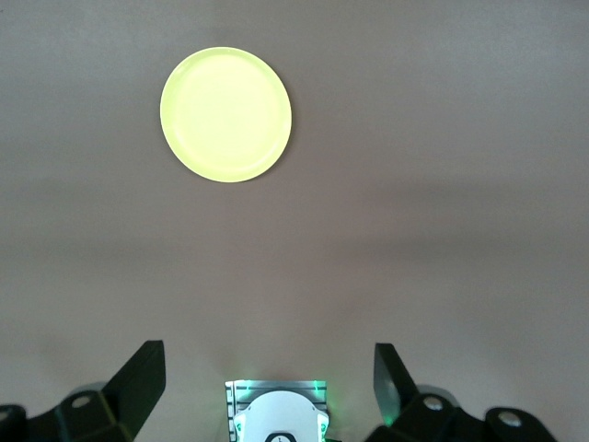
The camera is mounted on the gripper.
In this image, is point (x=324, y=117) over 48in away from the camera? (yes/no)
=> No.
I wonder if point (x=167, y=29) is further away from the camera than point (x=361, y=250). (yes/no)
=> No.
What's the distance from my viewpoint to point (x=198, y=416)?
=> 27.3in.
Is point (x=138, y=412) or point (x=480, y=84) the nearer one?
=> Point (x=138, y=412).
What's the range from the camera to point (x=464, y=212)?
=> 22.3in.
